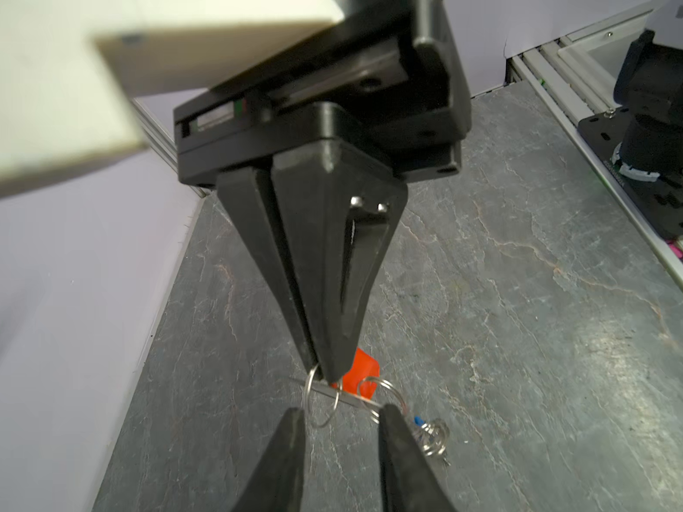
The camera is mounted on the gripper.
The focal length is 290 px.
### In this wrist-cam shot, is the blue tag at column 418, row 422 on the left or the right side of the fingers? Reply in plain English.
Going by the photo, right.

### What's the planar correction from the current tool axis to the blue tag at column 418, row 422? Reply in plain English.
It's 86mm right and 184mm down in the gripper's frame.

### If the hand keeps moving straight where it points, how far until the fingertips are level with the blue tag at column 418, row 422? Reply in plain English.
I'd say 132mm.

